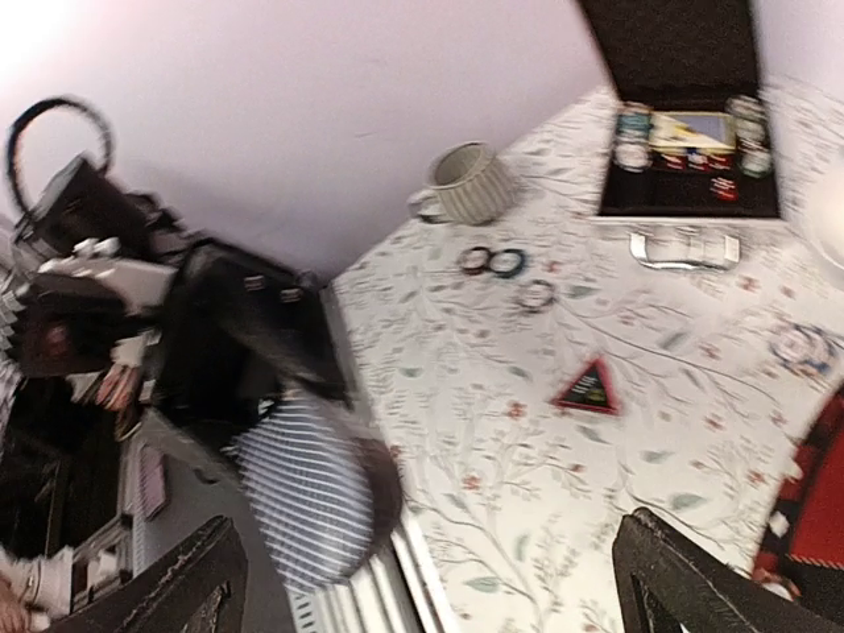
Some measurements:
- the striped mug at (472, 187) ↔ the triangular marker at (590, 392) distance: 10.7 inches.
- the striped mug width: 4.9 inches.
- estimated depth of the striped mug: 20.1 inches.
